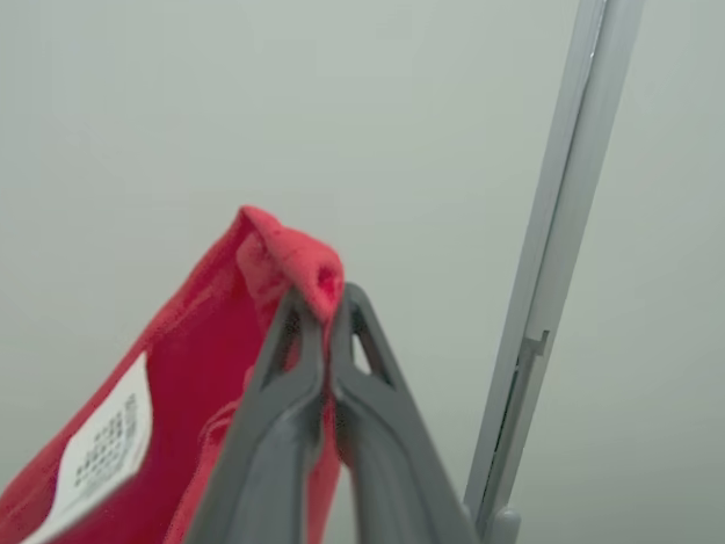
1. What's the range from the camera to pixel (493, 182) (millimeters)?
652 millimeters
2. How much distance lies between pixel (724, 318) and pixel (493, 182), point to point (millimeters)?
380 millimeters
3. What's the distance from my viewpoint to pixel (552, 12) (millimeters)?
607 millimeters
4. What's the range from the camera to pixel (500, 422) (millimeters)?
753 millimeters
